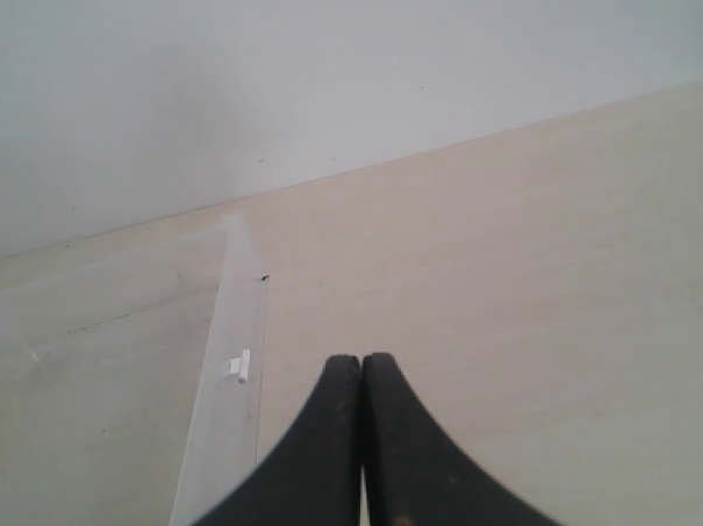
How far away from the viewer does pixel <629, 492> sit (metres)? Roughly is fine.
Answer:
0.29 metres.
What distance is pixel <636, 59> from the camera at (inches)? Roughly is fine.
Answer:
25 inches.
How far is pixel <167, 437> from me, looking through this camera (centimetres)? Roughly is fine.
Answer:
40 centimetres.
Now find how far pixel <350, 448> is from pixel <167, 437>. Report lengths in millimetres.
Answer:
355 millimetres.
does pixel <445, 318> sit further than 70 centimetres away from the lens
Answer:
No.
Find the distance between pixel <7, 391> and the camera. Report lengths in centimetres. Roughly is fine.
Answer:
49 centimetres.
